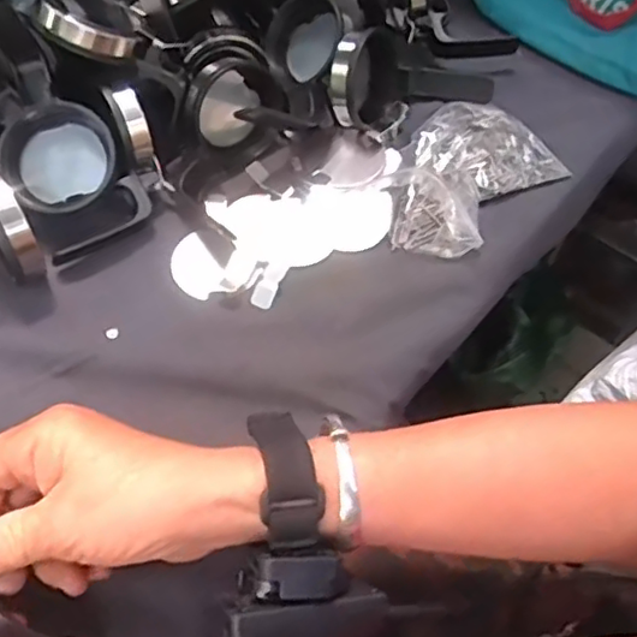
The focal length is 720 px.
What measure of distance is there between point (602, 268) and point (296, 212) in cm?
61.0

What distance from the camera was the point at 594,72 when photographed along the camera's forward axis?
58.0 cm

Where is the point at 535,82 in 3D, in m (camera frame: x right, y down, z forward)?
(0.183, -0.199, 0.590)

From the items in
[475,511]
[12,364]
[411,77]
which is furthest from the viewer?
[411,77]

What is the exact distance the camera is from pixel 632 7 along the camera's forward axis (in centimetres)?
56.2

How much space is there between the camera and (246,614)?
29.1cm

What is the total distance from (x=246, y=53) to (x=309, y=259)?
0.16 metres

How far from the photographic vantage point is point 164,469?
1.016ft

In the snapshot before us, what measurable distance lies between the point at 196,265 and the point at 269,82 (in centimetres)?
14.0

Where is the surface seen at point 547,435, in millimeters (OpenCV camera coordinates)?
(104, 53, 329)

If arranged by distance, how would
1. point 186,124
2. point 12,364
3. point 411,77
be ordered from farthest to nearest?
1. point 411,77
2. point 186,124
3. point 12,364

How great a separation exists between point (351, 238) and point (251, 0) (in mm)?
229

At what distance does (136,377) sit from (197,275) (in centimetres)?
8.1

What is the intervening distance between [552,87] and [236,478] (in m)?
0.45

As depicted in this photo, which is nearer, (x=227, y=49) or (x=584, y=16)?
(x=227, y=49)

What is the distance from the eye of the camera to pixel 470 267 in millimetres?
473

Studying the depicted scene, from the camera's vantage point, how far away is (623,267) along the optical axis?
3.024 feet

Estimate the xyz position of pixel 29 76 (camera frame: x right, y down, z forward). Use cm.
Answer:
(-18.3, -15.4, 45.6)

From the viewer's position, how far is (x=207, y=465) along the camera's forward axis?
314mm

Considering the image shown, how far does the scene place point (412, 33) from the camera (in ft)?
1.88

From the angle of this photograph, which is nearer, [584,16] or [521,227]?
[521,227]

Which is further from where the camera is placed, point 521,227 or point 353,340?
point 521,227

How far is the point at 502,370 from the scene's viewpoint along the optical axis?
824mm
